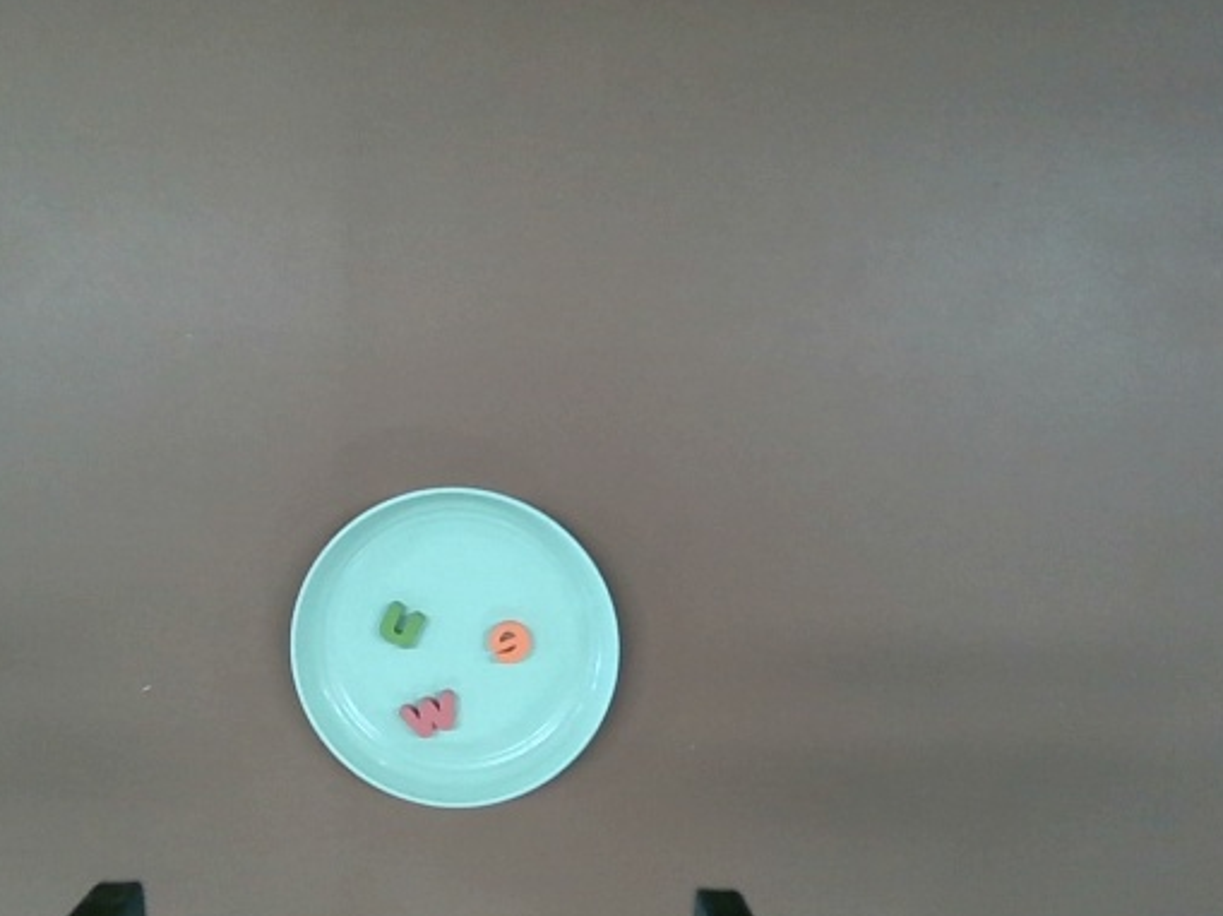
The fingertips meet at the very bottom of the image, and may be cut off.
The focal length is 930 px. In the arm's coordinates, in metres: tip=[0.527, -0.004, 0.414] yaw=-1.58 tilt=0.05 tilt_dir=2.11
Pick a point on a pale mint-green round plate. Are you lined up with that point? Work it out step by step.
Pale mint-green round plate: at (469, 556)
Spot straight below the gripper: (494, 573)
Offset right in the image: about -0.014 m
Offset up in the image: about 0.011 m
Image right, in the arm's axes = (cos(yaw), sin(yaw)) = (cos(-1.58), sin(-1.58)) = (-0.009, -1.000)
Image up, in the arm's axes = (-sin(yaw), cos(yaw)) = (1.000, -0.009)
Move = offset right * image right + offset up * image up = -0.014 * (-0.009, -1.000) + 0.011 * (1.000, -0.009) = (0.011, 0.014) m
New position = tip + move = (0.527, -0.004) + (0.011, 0.014) = (0.538, 0.010) m
Distance to move = sqrt(0.011^2 + 0.014^2) = 0.018 m
Lined up (within 0.02 m)? 0.018 < 0.02, so yes
